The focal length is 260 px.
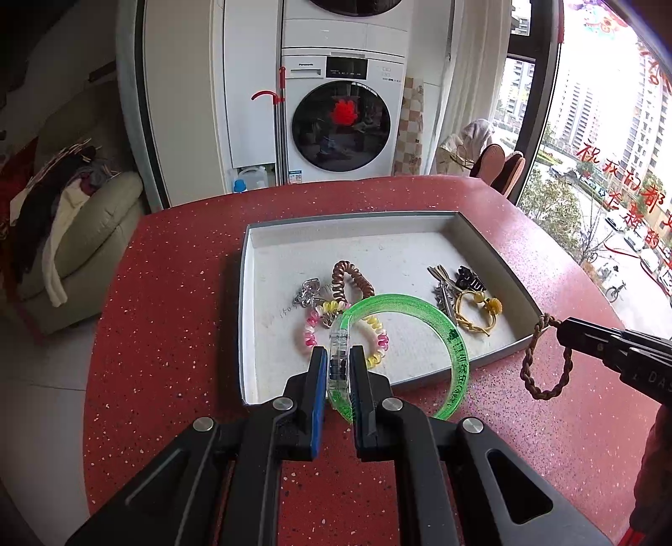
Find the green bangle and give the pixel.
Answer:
(420, 306)

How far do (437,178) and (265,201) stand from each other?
364mm

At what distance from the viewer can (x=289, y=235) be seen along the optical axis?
30.4 centimetres

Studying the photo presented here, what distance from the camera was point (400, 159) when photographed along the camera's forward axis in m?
1.335

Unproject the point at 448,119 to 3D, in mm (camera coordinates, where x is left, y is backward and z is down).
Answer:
(-555, -1027, -847)

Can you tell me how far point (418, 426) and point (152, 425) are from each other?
8.50 inches

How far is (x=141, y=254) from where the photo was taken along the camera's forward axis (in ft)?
0.976

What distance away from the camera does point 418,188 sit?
0.456 meters

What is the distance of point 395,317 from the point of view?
0.241 m

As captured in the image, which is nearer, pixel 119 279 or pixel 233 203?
pixel 119 279

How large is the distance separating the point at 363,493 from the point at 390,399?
0.398 feet

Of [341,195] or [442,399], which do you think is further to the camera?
[341,195]

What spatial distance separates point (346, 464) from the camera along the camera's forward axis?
154 mm

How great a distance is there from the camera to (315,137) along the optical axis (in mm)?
1096

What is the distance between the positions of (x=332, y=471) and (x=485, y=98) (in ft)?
4.578

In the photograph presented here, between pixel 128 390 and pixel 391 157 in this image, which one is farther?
pixel 391 157

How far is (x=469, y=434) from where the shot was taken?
61mm

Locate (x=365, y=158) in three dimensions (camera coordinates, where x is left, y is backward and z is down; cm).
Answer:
(-14.1, -123.6, -67.0)
